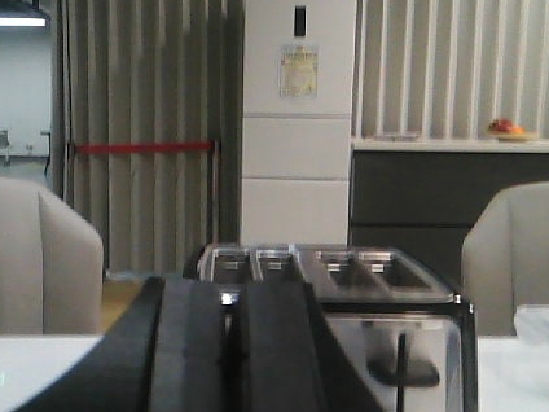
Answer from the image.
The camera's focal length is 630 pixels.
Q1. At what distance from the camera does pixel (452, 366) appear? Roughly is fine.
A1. 54 cm

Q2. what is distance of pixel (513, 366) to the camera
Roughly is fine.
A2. 87 cm

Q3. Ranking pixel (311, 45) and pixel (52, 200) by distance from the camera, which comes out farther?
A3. Pixel (311, 45)

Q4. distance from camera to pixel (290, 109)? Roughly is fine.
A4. 367 cm

